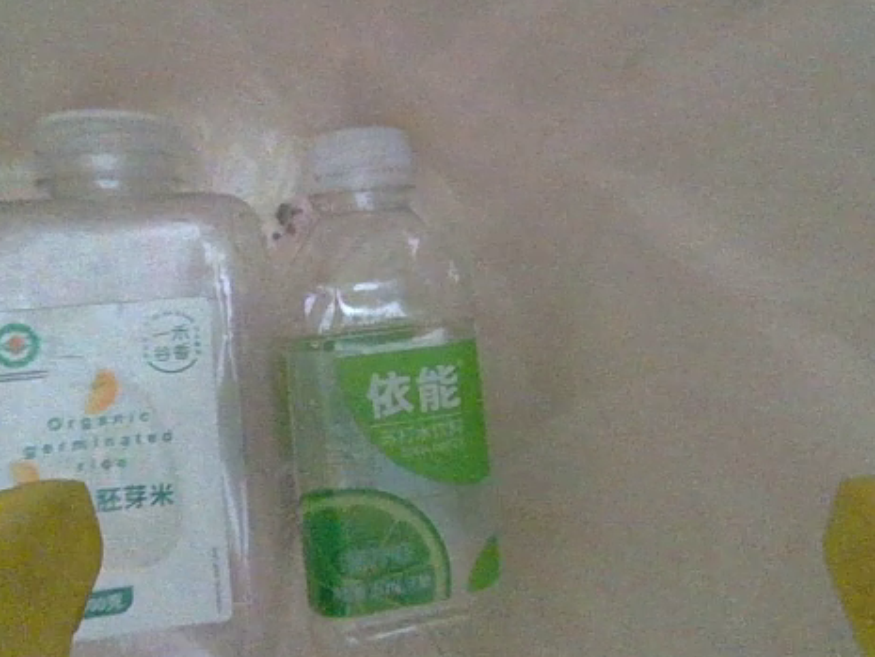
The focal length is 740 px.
Q1. Would pushing the white-label bottle at (98, 422) toward the green-label bottle at (390, 441) send it rightward in this image?
A1. yes

Q2. When the green-label bottle at (390, 441) and the white-label bottle at (98, 422) are slid together sideways, which edge of the green-label bottle at (390, 441) makes contact, right or left?
A2. left

